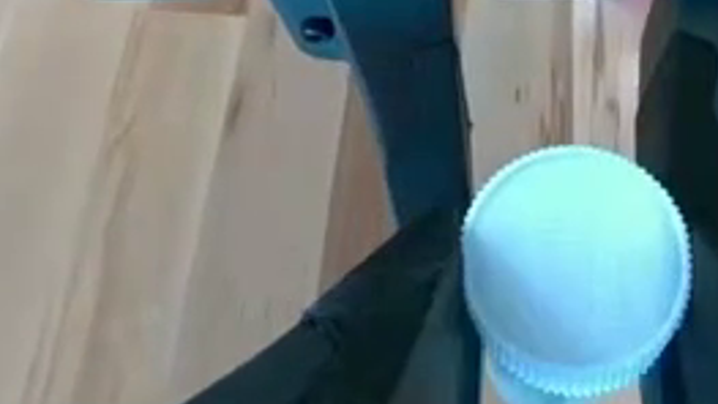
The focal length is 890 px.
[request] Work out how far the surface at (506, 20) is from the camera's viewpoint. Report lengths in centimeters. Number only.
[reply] 35.0
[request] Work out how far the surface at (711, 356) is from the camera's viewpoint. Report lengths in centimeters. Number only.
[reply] 8.8
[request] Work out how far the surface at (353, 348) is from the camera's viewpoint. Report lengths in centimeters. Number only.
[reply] 7.1
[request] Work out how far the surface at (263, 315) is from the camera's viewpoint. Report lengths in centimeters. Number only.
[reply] 30.9
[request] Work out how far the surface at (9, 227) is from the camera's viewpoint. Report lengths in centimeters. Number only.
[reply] 32.8
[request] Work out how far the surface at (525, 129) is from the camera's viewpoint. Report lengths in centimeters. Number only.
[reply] 33.0
